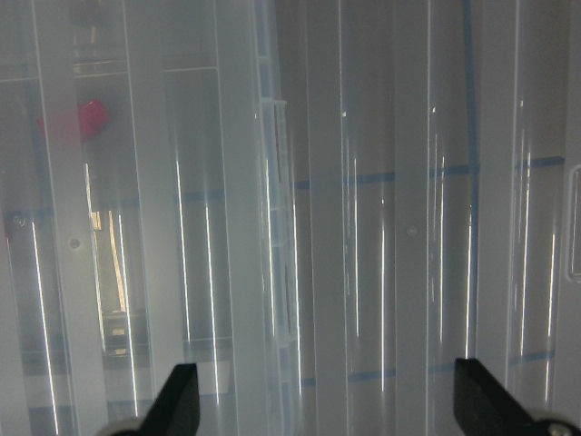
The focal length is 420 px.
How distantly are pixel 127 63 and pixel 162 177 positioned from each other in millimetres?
82

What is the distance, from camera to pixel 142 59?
29.0cm

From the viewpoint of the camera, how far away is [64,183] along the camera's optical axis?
299 mm

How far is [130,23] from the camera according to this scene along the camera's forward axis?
287mm

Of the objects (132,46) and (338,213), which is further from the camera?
(338,213)

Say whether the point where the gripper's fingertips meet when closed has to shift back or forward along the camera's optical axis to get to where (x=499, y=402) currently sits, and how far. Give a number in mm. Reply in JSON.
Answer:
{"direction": "back", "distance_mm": 44}

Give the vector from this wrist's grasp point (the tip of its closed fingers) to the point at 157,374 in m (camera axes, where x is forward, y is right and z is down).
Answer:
(0.155, -0.115, 0.060)

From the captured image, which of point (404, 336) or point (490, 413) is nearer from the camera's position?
point (490, 413)

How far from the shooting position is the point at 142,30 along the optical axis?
0.945 feet

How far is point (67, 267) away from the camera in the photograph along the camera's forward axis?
30.2 centimetres

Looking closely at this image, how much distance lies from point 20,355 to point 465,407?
1.073 feet

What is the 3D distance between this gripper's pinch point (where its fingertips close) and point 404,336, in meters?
0.182

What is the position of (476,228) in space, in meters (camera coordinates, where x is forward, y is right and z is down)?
(0.497, 0.213, 0.016)

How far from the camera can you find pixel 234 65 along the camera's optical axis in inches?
11.53

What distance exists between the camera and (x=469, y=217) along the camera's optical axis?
0.495 meters

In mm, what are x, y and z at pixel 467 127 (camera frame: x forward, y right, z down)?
(481, 197, -100)

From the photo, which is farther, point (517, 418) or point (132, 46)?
point (132, 46)

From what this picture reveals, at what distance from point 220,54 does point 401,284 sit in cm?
21.2

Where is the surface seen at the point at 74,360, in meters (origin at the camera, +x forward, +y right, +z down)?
(0.312, -0.165, 0.108)

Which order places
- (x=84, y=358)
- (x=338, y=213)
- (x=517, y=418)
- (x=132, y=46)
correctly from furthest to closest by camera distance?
(x=338, y=213)
(x=84, y=358)
(x=132, y=46)
(x=517, y=418)

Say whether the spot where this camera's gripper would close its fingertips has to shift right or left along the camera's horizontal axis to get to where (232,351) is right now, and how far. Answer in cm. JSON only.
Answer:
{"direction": "left", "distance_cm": 5.9}

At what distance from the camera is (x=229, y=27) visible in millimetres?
290

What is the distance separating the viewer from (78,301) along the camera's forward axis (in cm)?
30.6

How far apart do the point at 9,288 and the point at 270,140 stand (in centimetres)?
22.6

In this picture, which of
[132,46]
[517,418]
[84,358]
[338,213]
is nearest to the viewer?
[517,418]

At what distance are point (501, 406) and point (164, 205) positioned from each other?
0.824 ft

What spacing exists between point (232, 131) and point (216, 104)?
0.077 feet
